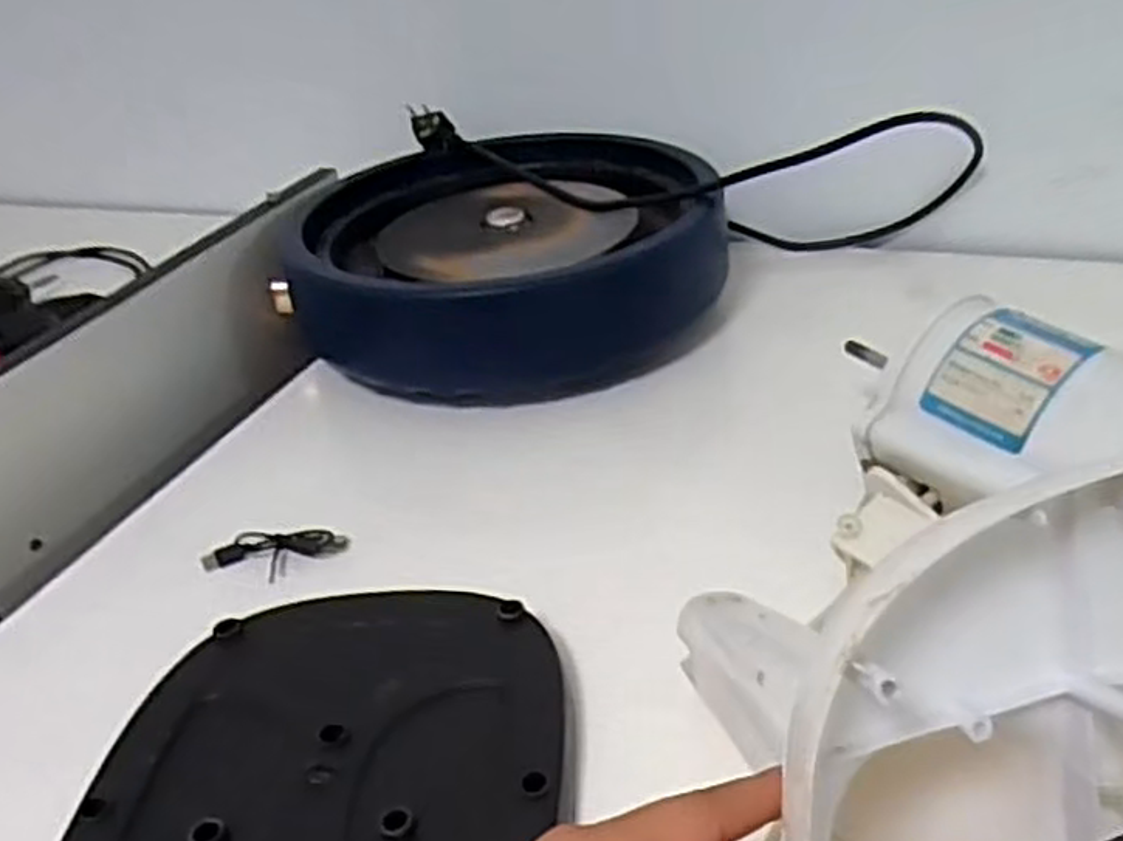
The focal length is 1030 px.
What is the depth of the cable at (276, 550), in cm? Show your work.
Opposite edges: (201, 557), (345, 550)
Physical span: about 7.5 cm
Span in the image = sqrt((345 - 201)^2 + (557 - 550)^2) = 144 px
Depth = focal length * physical span / span in the image = 1030 * 7.5 / 144 = 53.6 cm
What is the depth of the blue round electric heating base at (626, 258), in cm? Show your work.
Opposite edges: (287, 220), (922, 220)
Physical span: about 46.7 cm
Span in the image = 922 - 287 = 635 px
Depth = focal length * physical span / span in the image = 1030 * 46.7 / 635 = 75.7 cm
